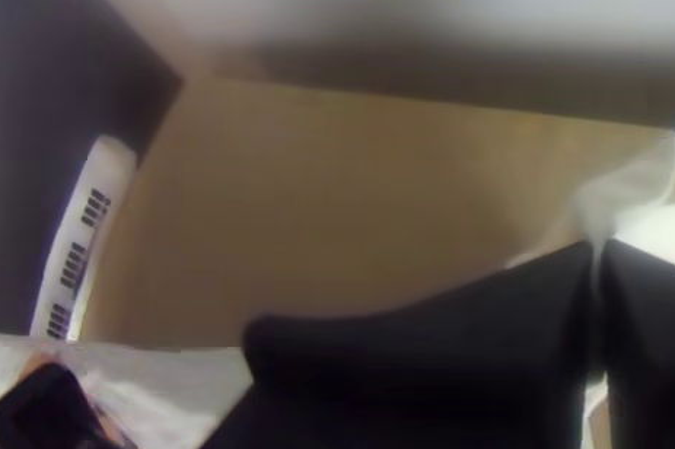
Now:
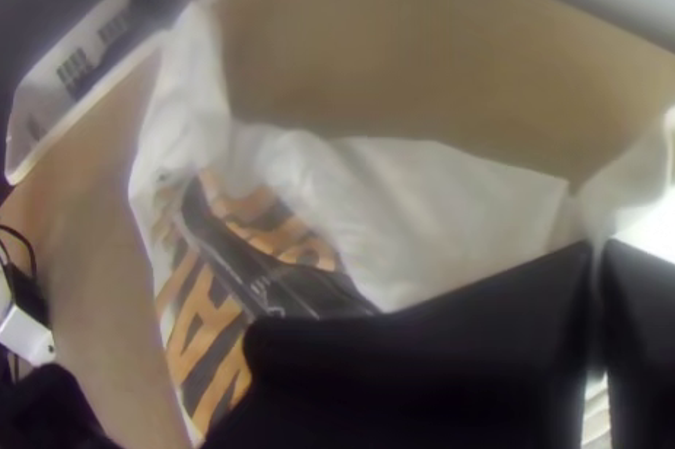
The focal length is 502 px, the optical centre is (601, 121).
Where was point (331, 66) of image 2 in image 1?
[194, 276]
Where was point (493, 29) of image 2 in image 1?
[308, 168]
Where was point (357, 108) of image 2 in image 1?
[221, 322]
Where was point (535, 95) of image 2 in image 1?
[357, 246]
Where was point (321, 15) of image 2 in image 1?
[179, 213]
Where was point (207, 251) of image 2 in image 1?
out of view
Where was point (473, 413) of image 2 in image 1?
on the gripper
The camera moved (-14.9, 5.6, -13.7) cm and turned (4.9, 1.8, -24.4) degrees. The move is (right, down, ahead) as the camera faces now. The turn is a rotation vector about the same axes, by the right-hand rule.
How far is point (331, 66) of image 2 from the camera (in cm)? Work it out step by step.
Same point in image 1: (194, 276)
Lens distortion: too large to triangulate
Depth ≈ 45.4 cm
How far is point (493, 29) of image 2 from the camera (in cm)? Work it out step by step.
Same point in image 1: (308, 168)
Lens distortion: too large to triangulate
Depth ≈ 50.1 cm
